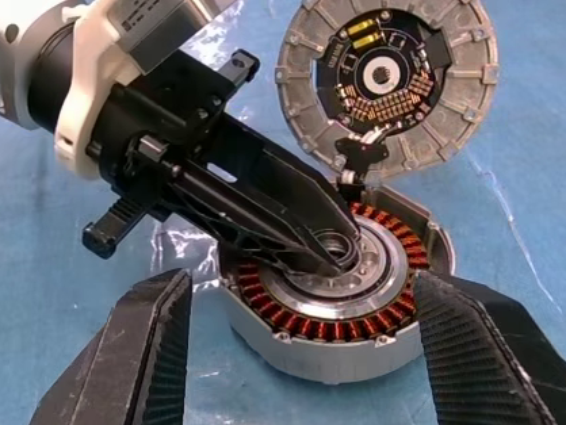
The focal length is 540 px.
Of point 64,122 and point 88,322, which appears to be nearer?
point 64,122

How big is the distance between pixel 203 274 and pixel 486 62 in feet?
0.50

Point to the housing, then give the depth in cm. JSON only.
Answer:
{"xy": [336, 293], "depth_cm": 20.4}

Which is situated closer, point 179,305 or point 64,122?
point 179,305

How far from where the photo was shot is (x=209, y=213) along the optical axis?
0.20 meters

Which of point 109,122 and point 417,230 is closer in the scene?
point 109,122

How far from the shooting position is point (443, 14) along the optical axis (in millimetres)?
222

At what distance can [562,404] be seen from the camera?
0.07 metres

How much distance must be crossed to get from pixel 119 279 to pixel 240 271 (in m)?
0.07

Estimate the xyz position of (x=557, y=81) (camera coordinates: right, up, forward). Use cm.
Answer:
(17.2, 8.2, 35.1)

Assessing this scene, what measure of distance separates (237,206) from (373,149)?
0.08 meters

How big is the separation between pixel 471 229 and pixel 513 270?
29 mm

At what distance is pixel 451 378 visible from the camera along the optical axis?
89 mm

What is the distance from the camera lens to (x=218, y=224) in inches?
7.80

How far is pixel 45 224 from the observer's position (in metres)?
0.28

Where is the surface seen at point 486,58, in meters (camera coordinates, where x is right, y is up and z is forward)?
(0.080, 0.060, 0.219)

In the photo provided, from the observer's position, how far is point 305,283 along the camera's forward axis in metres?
0.21

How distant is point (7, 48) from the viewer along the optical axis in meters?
0.19
